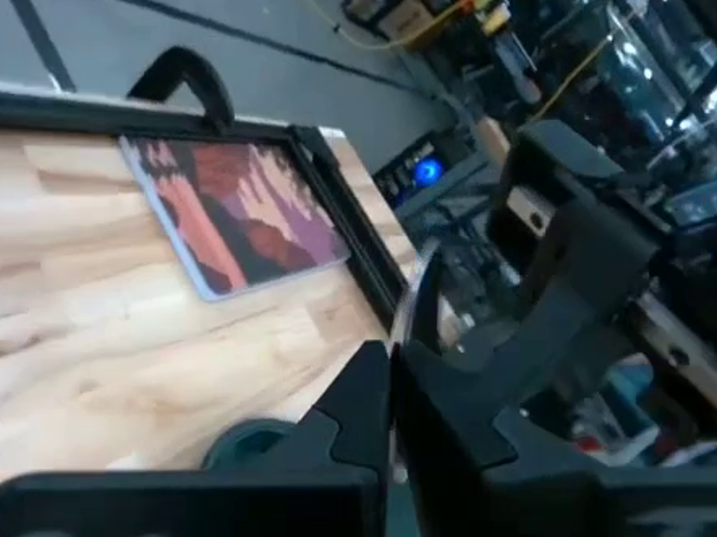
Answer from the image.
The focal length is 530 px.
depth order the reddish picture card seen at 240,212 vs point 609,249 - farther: The reddish picture card seen at 240,212.
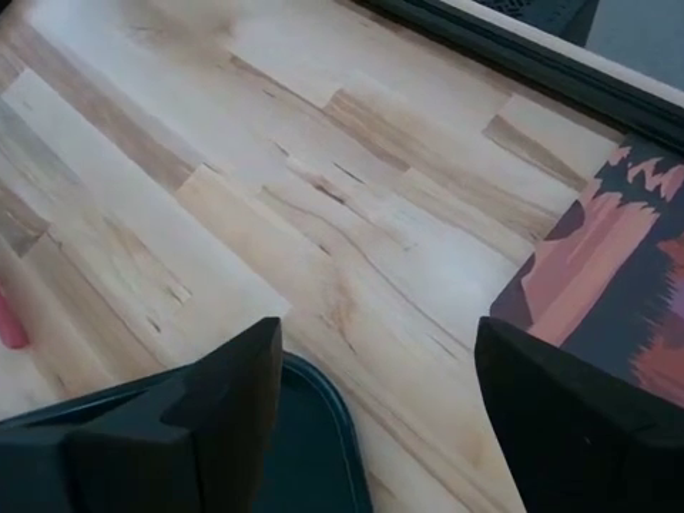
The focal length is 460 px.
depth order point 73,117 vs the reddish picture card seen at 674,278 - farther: Point 73,117.
